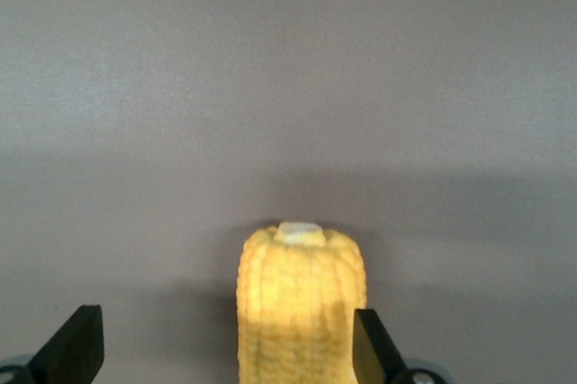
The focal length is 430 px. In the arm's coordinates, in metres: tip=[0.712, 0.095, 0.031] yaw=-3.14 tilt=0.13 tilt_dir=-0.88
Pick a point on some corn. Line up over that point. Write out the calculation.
Corn: pixel (301, 322)
Where the gripper would land: (232, 316)
Gap right in the picture ≈ 0.026 m
Gap up in the picture ≈ 0.002 m
Picture right, in the arm's axes = (cos(yaw), sin(yaw)) = (cos(-3.14), sin(-3.14)) = (-1.000, -0.002)
Picture up, in the arm's axes = (-sin(yaw), cos(yaw)) = (0.002, -1.000)
Move = gap right × picture right + gap up × picture up = 0.026 × (-1.000, -0.002) + 0.002 × (0.002, -1.000) = (-0.026, -0.002) m
Target = tip + move = (0.712, 0.095) + (-0.026, -0.002) = (0.686, 0.093) m
Distance to move = √((-0.026)² + (-0.002)²) = 0.026 m
Lined up before the move (within 0.02 m)? 0.026 ≥ 0.02, so no
